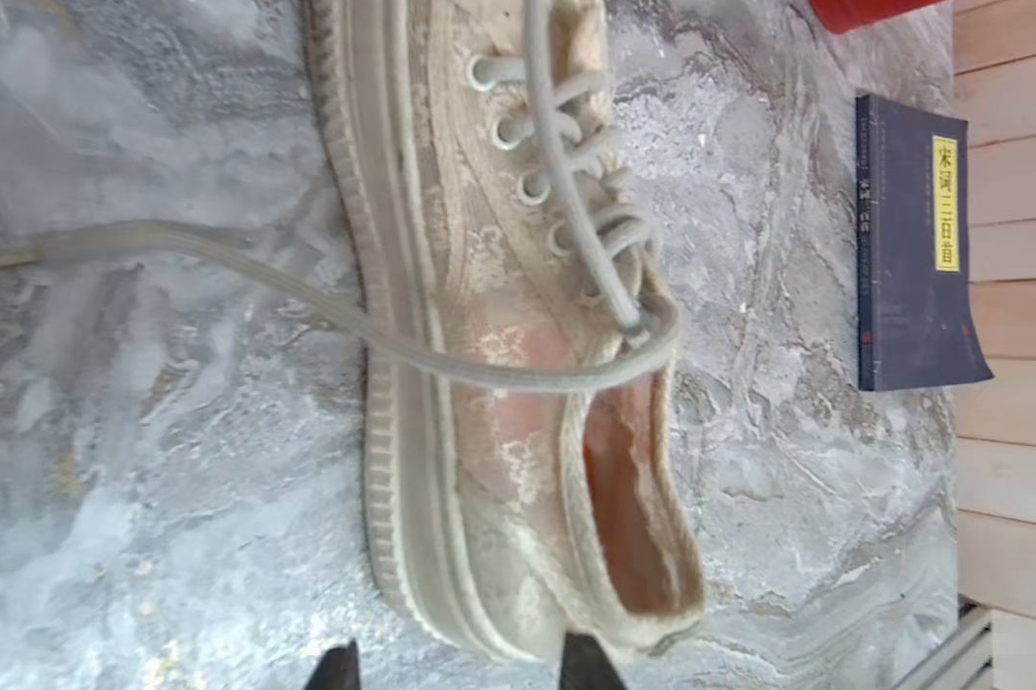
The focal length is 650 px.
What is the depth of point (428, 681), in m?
0.217
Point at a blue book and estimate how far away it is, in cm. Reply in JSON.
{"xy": [920, 349], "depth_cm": 44.4}
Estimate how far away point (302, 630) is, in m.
0.191
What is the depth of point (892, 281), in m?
0.428
